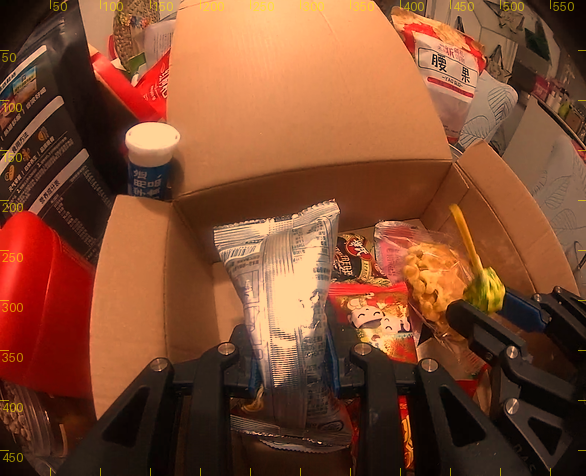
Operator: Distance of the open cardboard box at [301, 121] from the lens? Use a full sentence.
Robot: The depth of the open cardboard box at [301, 121] is 13.5 cm.
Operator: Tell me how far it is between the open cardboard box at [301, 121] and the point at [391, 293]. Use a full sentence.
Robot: The point at [391, 293] lies at a distance from the open cardboard box at [301, 121] of about 12.6 cm.
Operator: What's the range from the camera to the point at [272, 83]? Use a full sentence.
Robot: The point at [272, 83] has a depth from the camera of 12.9 cm.
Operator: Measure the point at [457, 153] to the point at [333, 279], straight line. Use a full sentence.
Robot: Measured point to point, the point at [457, 153] and the point at [333, 279] are 26.6 cm apart.
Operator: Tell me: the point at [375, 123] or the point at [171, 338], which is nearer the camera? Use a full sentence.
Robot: Of the point at [375, 123] and the point at [171, 338], nearest the camera position is the point at [171, 338].
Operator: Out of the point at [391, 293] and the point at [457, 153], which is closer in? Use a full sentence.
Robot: Measured from the camera, the closer of the point at [391, 293] and the point at [457, 153] is the point at [391, 293].
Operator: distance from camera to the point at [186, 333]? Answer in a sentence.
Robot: The distance between the camera and the point at [186, 333] comes out to 10.9 cm.
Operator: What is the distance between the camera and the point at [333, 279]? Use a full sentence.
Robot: From where the picture was taken, the point at [333, 279] is about 14.0 cm away.
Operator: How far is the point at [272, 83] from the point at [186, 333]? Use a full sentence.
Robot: Going straight from the point at [272, 83] to the point at [186, 333] covers 17.2 cm.
